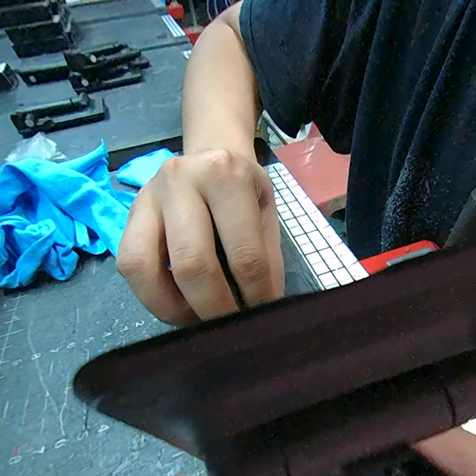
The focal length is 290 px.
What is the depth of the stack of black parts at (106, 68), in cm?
48.0
